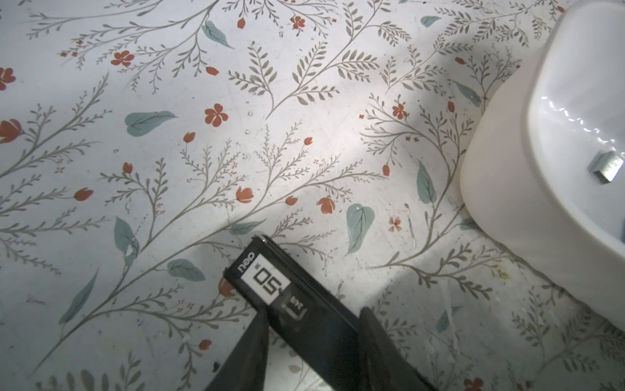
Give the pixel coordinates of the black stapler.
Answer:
(267, 277)

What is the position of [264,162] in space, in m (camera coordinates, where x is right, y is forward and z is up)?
(-0.034, 0.155, 0.022)

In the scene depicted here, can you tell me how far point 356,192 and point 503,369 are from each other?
137 mm

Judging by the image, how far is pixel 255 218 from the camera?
144 millimetres

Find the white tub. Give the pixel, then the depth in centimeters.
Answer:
(500, 176), 12.0 centimeters

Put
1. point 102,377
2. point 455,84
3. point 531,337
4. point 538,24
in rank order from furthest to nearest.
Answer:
point 538,24, point 455,84, point 531,337, point 102,377

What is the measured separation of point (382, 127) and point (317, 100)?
0.06 meters

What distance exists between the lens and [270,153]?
0.514ft

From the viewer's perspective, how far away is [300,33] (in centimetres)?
18.8

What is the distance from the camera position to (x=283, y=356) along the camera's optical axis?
0.13m

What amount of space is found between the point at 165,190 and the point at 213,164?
34mm

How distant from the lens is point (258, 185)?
15.0 cm

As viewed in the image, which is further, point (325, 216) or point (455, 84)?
point (455, 84)

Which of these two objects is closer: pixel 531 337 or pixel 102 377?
pixel 102 377

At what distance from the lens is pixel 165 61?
6.54 inches

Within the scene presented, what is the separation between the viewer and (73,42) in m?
0.16

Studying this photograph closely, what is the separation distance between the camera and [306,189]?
6.03 inches

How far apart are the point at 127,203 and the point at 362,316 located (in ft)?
0.50

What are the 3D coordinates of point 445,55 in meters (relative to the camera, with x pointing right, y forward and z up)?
(0.122, 0.201, 0.119)
